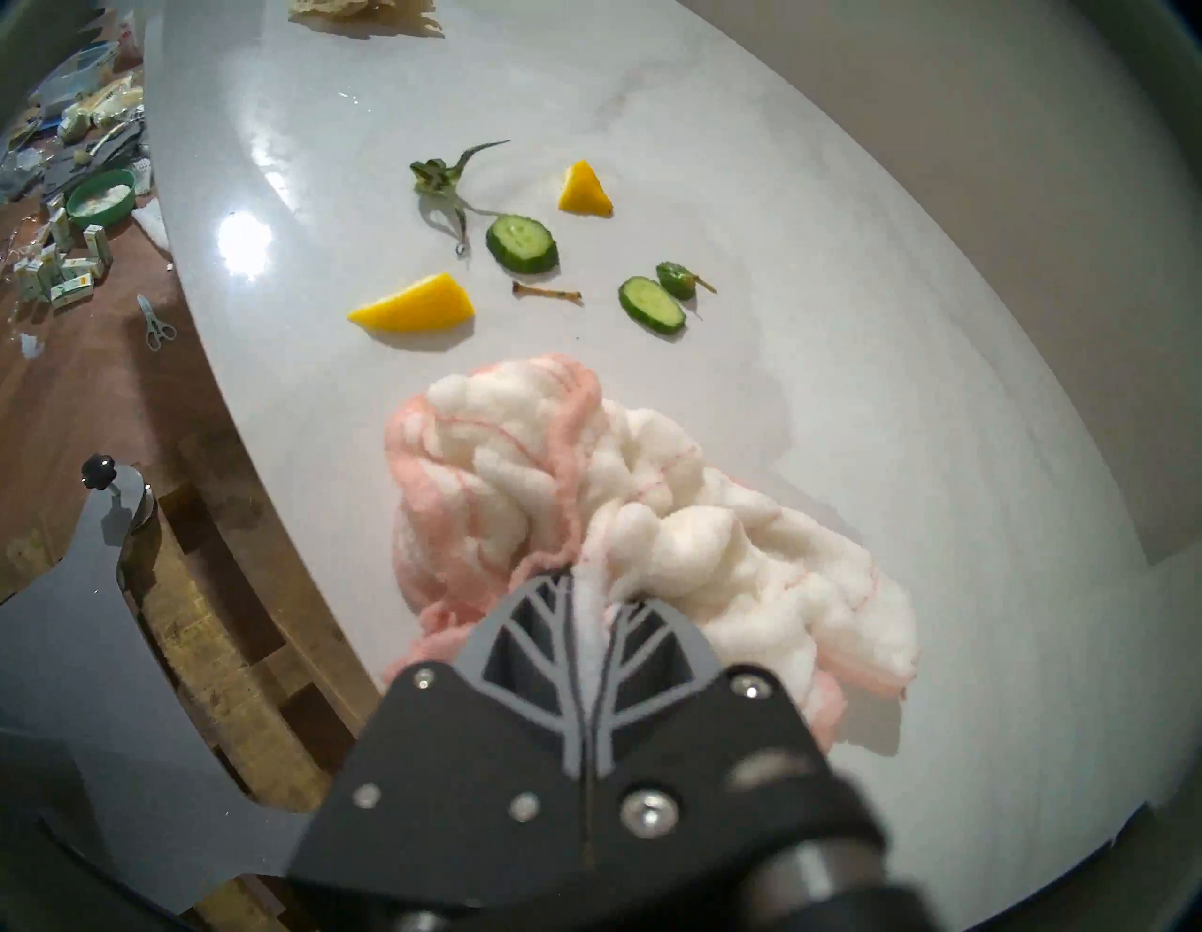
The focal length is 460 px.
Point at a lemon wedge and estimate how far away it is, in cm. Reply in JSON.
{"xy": [435, 302], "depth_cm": 13.8}
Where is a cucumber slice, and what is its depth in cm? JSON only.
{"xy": [523, 247], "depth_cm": 16.8}
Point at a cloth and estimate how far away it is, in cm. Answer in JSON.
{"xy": [523, 474], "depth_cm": 10.0}
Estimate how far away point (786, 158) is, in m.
0.388
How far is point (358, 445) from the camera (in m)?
0.116
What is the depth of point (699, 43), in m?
0.514
